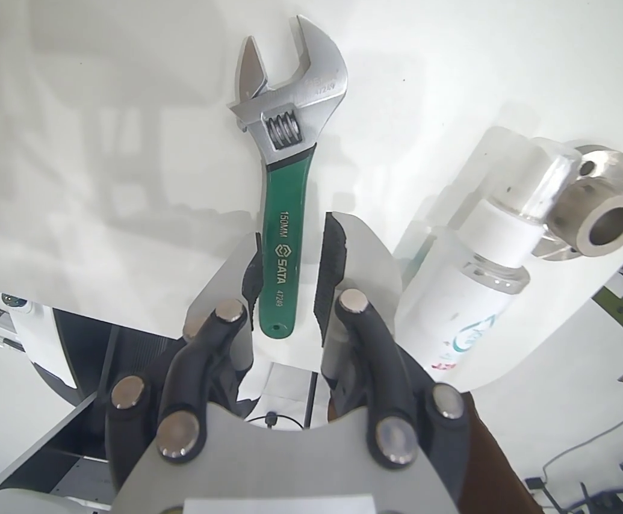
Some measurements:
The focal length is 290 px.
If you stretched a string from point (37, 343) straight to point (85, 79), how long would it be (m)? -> 0.749 m.
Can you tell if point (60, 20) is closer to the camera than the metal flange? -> Yes.
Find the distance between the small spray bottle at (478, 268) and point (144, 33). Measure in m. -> 0.155 m.
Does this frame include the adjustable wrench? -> Yes.
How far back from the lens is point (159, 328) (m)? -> 0.180 m.
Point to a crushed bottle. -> Not visible.
